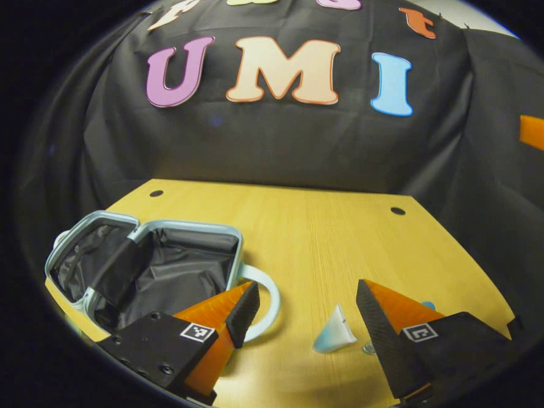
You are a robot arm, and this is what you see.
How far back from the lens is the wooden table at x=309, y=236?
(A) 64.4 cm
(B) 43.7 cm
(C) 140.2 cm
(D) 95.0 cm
B
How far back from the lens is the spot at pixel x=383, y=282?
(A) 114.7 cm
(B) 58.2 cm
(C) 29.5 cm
C
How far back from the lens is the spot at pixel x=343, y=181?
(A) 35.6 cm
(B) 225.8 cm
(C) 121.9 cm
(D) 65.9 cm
D
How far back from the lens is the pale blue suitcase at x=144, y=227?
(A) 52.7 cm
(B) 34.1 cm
B
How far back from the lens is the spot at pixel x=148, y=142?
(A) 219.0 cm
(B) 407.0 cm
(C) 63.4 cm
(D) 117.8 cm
C
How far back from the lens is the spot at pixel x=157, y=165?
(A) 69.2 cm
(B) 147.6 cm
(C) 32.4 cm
A
